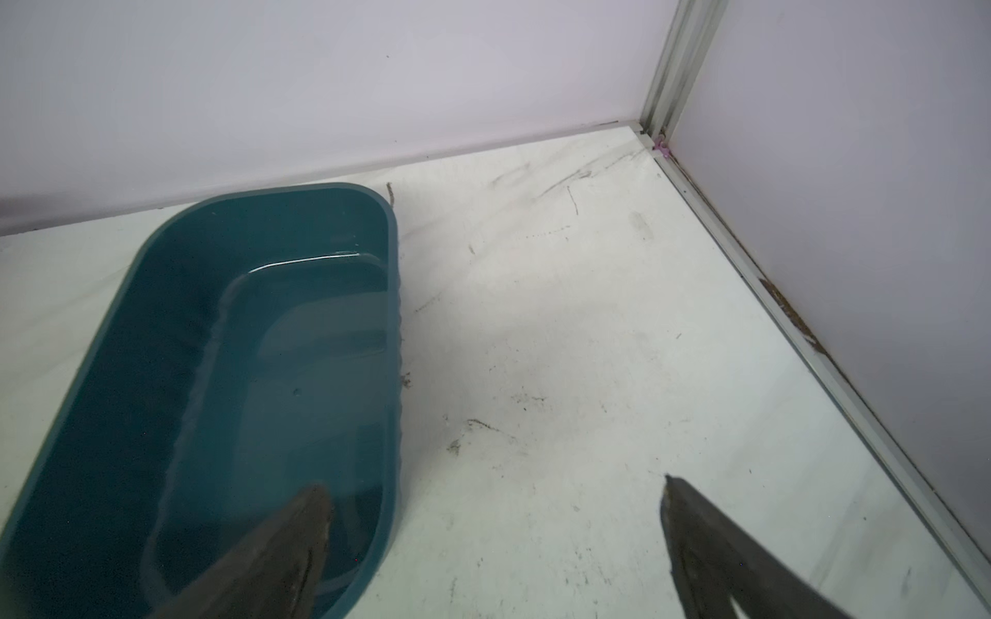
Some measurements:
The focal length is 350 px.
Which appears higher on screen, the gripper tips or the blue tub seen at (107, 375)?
the blue tub seen at (107, 375)
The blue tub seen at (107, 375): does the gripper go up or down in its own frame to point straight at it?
down
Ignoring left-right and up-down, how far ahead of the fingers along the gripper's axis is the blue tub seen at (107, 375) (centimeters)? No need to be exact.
9
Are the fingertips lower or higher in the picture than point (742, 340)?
lower
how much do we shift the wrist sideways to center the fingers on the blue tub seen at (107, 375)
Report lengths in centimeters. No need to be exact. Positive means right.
-20
